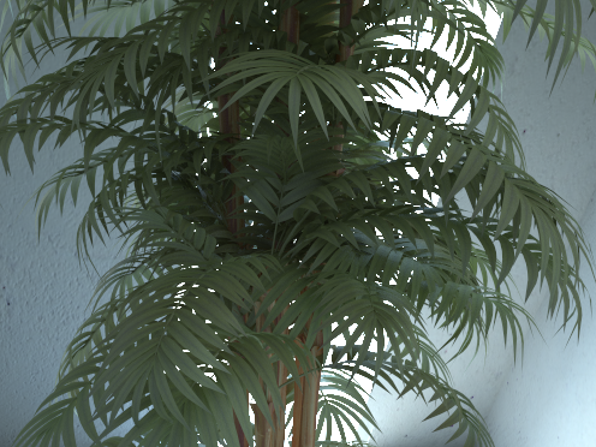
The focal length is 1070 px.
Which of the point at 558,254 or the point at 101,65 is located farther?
the point at 101,65

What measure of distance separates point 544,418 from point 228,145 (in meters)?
2.07

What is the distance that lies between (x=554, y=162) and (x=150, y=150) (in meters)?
1.63

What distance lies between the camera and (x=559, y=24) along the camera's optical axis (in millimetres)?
1028

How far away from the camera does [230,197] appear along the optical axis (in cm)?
147

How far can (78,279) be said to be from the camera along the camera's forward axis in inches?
110

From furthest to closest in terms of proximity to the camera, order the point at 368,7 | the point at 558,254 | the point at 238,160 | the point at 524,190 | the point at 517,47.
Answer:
the point at 517,47
the point at 238,160
the point at 368,7
the point at 524,190
the point at 558,254

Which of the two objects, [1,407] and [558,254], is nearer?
[558,254]

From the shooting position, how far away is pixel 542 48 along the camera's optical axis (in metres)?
2.59

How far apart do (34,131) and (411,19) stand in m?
0.47

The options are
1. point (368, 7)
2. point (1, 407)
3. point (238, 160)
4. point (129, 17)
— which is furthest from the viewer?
point (1, 407)

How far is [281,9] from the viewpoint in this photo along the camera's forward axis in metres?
1.42

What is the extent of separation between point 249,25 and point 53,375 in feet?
5.83

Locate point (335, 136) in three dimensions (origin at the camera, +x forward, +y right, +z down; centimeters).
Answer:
(143, 5, -12)

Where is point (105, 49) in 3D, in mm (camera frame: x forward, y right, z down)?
(1302, -235, -211)

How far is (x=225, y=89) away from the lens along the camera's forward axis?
1335mm

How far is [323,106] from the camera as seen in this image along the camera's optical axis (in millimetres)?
1289

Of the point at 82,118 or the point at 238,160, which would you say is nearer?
the point at 82,118

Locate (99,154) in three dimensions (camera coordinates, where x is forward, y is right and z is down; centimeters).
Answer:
(151, -28, -10)

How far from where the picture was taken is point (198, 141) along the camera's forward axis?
1.43 meters

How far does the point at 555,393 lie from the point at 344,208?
2029 millimetres

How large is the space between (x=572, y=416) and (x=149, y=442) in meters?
2.20

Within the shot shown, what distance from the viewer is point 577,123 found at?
277 centimetres
